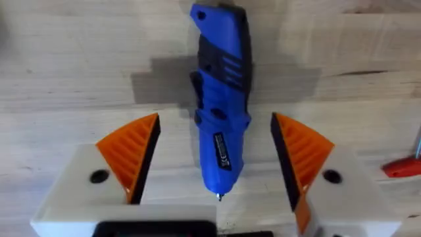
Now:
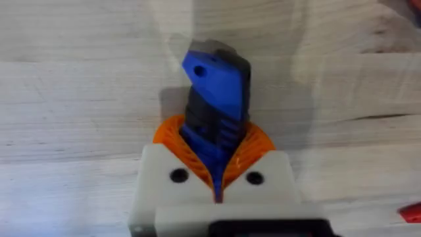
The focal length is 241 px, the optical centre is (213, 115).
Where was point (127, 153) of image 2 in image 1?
[148, 103]
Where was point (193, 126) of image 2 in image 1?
[204, 66]
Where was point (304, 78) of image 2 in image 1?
[296, 35]
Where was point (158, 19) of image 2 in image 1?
out of view
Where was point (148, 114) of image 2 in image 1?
[167, 65]
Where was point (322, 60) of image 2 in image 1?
[311, 19]
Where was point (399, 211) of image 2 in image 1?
[382, 167]
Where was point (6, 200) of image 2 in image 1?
[42, 147]
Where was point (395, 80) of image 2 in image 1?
[372, 39]
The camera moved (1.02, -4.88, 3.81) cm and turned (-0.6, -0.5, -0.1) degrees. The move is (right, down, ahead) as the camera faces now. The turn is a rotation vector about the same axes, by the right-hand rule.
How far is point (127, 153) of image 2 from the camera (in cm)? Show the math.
Same point in image 1: (148, 103)
Lens distortion: small
Corrected for the turn = (148, 103) rotated by (0.6, 0.5, 0.1) degrees = (150, 100)
Shift in y = 100 - 153 = -53 px
Pixels from centre = 100 - 115 = -15 px
Depth = (focal length * move down - pixels from centre * move ahead) / shift = (241 * (-4.88) - (-15) * 3.81) / (-53) = (-1176.08 - (-57.15)) / (-53) = -1118.93 / (-53) = 21.1 cm
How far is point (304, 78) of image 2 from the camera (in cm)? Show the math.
Same point in image 1: (296, 35)
Lens distortion: small
Corrected for the turn = (296, 35) rotated by (0.6, 0.5, 0.1) degrees = (299, 32)
Shift in y = 32 - 78 = -46 px
Pixels from centre = 32 - 115 = -83 px
Depth = (focal length * move down - pixels from centre * move ahead) / shift = (241 * (-4.88) - (-83) * 3.81) / (-46) = (-1176.08 - (-316.23)) / (-46) = -859.85 / (-46) = 18.7 cm
